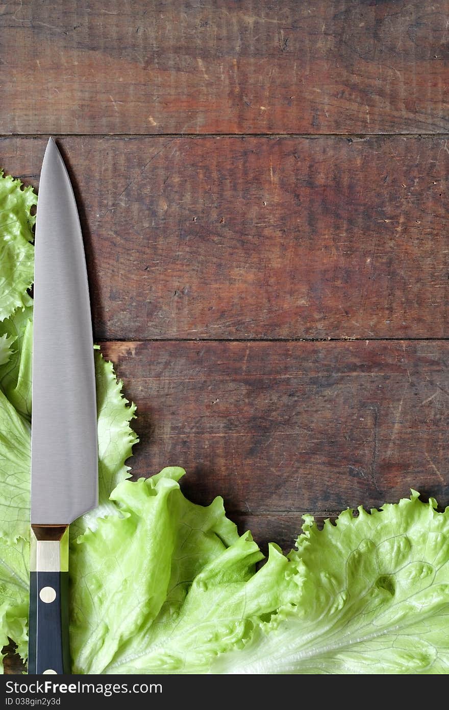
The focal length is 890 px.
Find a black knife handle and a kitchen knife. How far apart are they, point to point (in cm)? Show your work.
Black knife handle: at (48, 606), depth ≈ 45.0 cm
Kitchen knife: at (58, 410), depth ≈ 46.7 cm
Gap across the image ≈ 9.8 cm
Depth gap = 46.7 - 45.0 = 1.7 cm
Total distance = sqrt(gap across the image^2 + depth gap^2) = sqrt(9.8^2 + 1.7^2) = 9.9 cm
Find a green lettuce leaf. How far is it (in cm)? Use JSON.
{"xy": [166, 585], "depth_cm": 45.8}
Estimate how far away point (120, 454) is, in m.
0.48
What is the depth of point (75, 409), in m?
0.47
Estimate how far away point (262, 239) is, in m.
0.48
